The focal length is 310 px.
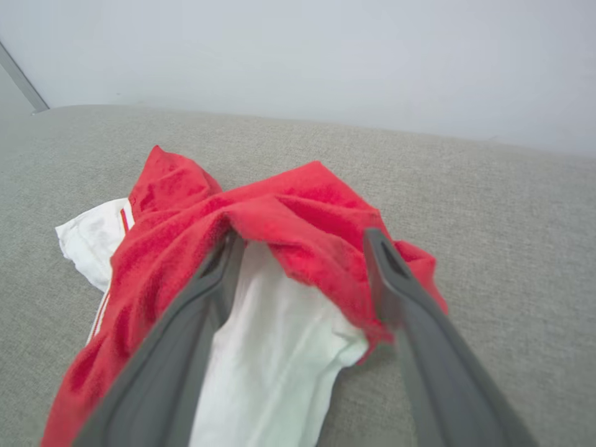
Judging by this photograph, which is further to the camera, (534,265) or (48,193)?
(48,193)

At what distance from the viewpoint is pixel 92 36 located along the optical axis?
59.2cm

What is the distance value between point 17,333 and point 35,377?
0.142 ft

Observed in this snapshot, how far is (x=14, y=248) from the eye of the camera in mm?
260

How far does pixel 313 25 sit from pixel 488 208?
1.156 feet

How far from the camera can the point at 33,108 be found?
829mm

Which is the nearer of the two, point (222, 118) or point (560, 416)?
point (560, 416)

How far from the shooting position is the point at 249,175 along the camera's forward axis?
0.287m

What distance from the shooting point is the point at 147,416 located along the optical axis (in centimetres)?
5.5

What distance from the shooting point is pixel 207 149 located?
0.330 meters

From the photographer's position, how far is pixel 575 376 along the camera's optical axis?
14.5 cm

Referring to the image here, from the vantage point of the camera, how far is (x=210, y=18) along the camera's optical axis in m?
0.472

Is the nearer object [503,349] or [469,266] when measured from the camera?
[503,349]

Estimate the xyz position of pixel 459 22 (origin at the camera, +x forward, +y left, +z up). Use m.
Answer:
(0.354, -0.195, 0.242)

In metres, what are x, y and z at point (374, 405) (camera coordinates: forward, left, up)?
(0.149, -0.038, -0.090)

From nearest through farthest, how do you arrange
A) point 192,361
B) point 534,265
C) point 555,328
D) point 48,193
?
1. point 192,361
2. point 555,328
3. point 534,265
4. point 48,193

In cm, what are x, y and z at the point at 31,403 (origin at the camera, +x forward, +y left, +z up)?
(17.3, 15.7, -10.7)

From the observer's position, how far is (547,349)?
15.5 centimetres

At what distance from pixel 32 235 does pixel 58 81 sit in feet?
2.290

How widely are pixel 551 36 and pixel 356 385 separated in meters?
0.430

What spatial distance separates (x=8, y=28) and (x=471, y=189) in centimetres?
101.9

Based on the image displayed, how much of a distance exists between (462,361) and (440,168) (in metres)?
0.239

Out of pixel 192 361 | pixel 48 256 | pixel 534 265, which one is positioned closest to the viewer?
pixel 192 361
